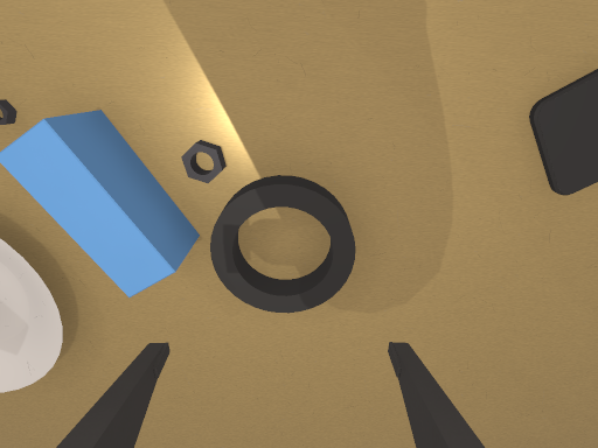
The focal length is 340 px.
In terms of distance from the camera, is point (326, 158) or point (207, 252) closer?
point (326, 158)

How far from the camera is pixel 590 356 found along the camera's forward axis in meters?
0.320

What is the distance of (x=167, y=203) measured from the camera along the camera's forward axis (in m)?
0.253

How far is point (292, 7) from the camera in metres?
0.210

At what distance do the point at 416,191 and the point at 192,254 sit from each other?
0.617 feet

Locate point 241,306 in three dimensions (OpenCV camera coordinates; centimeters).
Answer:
(-5.2, 7.4, 30.2)

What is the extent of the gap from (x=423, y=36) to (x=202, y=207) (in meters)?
0.195

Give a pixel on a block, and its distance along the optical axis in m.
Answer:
(102, 197), 0.200 m

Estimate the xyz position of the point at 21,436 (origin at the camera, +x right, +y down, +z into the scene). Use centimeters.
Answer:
(-31.0, 23.9, 37.6)

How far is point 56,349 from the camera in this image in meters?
0.293

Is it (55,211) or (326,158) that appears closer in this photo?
(55,211)

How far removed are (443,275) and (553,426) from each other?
0.239 meters

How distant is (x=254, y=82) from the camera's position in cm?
22.8

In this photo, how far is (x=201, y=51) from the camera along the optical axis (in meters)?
0.221

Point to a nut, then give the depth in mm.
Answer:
(196, 168), 245 mm

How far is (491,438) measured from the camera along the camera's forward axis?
1.207 ft

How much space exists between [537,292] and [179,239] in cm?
30.3

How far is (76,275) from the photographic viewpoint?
29.1cm

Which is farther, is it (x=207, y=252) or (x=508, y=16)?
(x=207, y=252)
